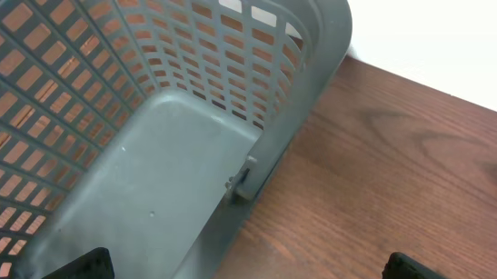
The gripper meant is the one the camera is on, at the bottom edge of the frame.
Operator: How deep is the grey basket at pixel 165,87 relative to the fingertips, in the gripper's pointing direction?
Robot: The grey basket at pixel 165,87 is 39.3 cm ahead.
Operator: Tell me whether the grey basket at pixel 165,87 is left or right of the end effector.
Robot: Left for the grey basket at pixel 165,87.
